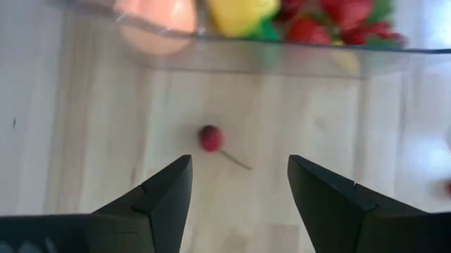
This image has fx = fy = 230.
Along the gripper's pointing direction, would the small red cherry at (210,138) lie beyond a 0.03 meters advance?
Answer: yes
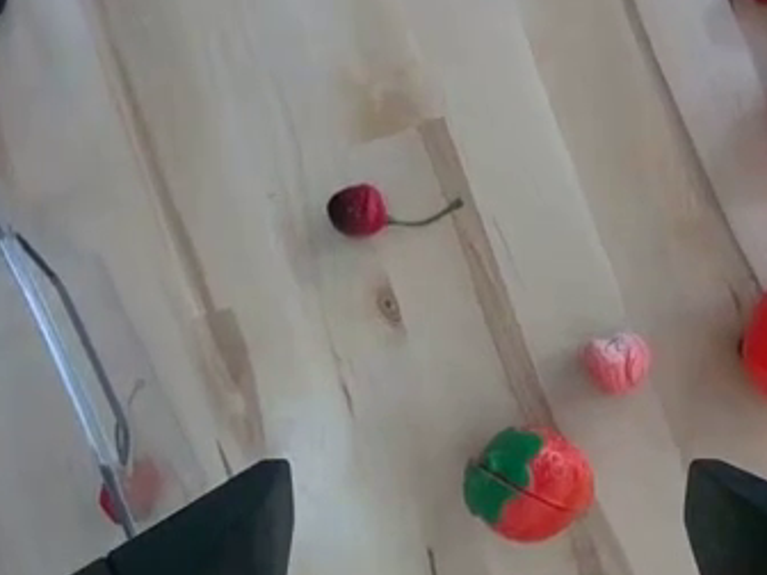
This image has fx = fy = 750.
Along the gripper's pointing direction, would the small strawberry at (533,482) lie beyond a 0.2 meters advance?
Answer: no
